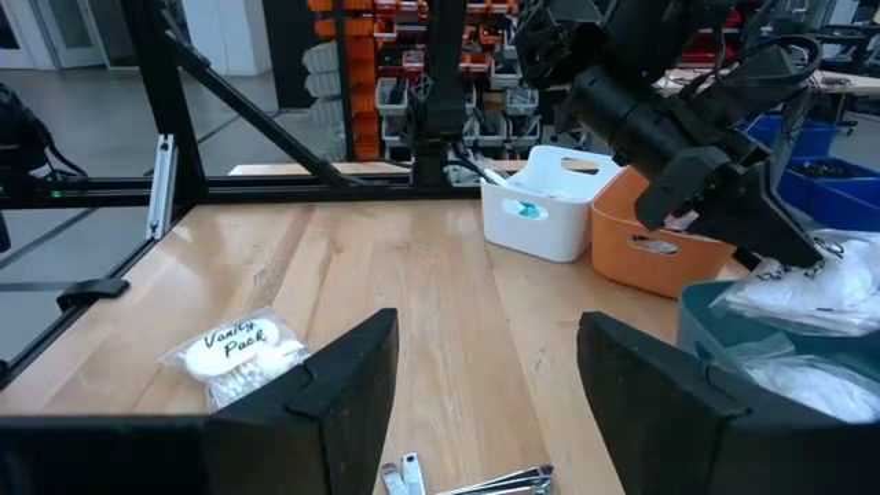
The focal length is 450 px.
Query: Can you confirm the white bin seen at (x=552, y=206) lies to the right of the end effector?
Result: Yep
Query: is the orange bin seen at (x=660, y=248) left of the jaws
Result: Nope
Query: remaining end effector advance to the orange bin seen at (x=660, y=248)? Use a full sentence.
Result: Along the gripper's pointing direction, the orange bin seen at (x=660, y=248) lies ahead of the fingertips by 31.9 cm.
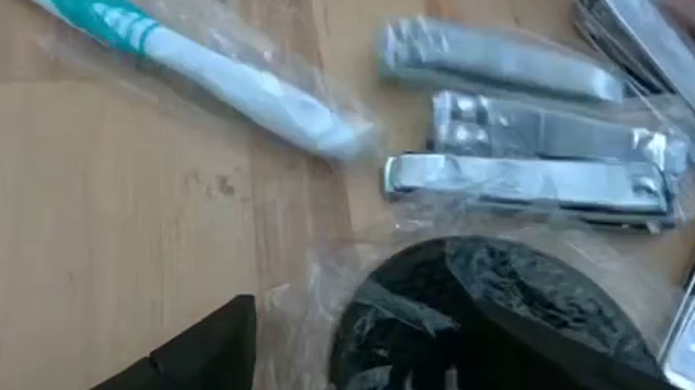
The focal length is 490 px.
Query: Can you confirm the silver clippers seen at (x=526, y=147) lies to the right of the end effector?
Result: Yep
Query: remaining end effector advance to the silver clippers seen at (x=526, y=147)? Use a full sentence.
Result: Along the gripper's pointing direction, the silver clippers seen at (x=526, y=147) lie ahead of the fingertips by 2.2 cm.
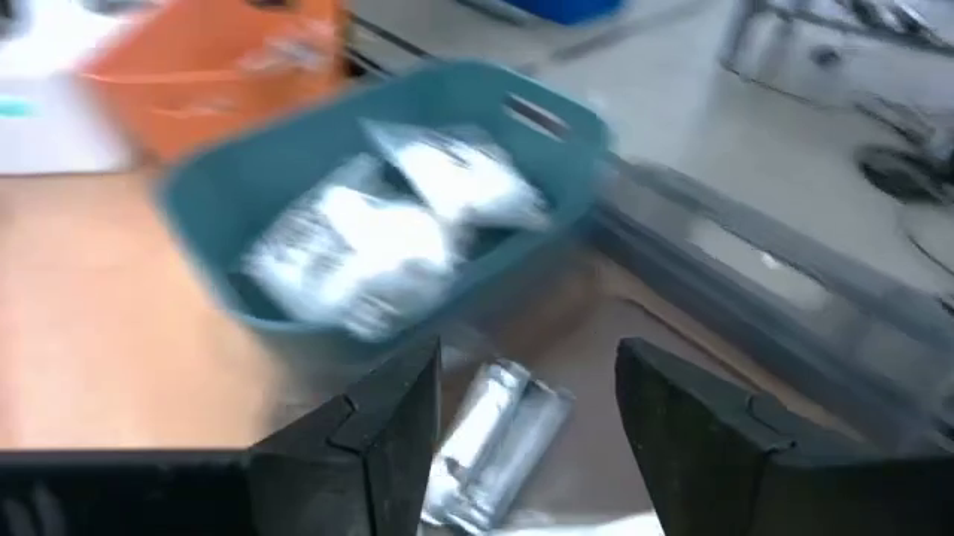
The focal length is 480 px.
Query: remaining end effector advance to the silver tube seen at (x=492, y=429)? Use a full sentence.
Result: Along the gripper's pointing direction, the silver tube seen at (x=492, y=429) lies ahead of the fingertips by 7.7 cm.
